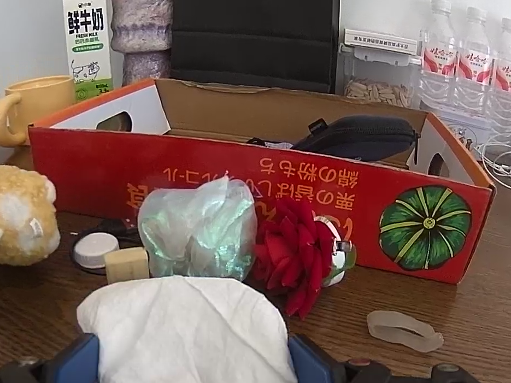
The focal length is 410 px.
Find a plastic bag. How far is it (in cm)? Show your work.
Pixel: (201, 231)
Edges: (138, 224), (256, 229)
Size in pixels = √((256 - 138)² + (229 - 224)²) = 118 px
Physical size ≈ 6.0 cm
Depth = focal length × physical size / size in pixels = 410 × 6.0 / 118 = 20.8 cm
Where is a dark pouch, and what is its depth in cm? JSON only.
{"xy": [365, 137], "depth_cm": 25.9}
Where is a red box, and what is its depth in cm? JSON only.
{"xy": [413, 212], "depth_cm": 21.4}
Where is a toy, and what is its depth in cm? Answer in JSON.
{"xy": [1, 209], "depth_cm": 19.5}
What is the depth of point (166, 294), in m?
0.153
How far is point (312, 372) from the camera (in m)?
0.111
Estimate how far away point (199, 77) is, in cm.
60.4
